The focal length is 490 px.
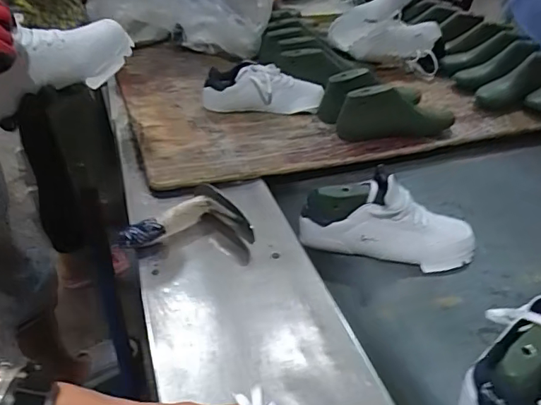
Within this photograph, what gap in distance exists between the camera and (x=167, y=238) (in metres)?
0.751

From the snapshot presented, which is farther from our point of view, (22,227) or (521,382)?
(22,227)

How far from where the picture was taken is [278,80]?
1062 mm

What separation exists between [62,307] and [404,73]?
50.31 inches

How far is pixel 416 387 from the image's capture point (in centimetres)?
59.4

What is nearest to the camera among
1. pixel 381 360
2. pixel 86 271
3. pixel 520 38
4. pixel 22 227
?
pixel 381 360

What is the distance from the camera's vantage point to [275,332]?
61.5 cm

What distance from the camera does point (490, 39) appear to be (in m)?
1.233

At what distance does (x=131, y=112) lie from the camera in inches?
42.35

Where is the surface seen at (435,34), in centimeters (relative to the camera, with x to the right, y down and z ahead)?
(40.7, -41.5, 121.3)

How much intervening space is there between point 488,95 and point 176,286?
0.858m

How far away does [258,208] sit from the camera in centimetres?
81.4

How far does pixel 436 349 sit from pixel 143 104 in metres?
0.793

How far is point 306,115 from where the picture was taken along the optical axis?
1.062 m

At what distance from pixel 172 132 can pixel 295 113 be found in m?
0.270

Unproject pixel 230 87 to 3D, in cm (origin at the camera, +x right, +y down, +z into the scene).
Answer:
(-8.4, -24.1, 103.5)

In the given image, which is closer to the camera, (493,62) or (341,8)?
(493,62)

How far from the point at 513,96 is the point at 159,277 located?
903mm

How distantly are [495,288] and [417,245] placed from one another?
5.00 inches

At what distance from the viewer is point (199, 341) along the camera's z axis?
61.4cm

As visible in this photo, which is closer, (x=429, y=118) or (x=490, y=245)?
(x=490, y=245)

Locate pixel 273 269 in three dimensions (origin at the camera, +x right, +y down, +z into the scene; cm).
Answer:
(0.5, 9.6, 69.8)

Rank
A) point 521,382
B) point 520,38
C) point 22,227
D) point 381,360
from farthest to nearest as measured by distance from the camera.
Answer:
1. point 520,38
2. point 22,227
3. point 381,360
4. point 521,382
